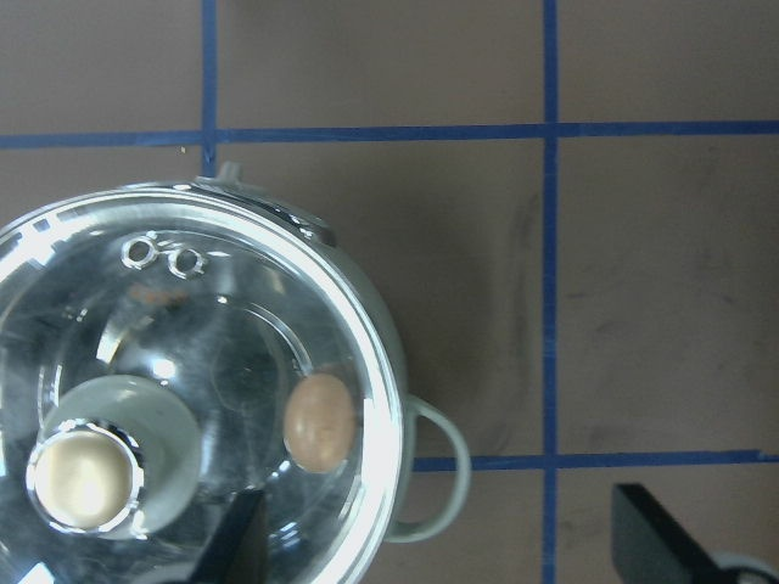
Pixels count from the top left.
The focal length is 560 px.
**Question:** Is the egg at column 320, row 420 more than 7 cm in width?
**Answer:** No

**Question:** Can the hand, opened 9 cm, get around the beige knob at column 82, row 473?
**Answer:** Yes

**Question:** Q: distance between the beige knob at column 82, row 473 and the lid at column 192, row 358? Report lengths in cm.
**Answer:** 10.2 cm

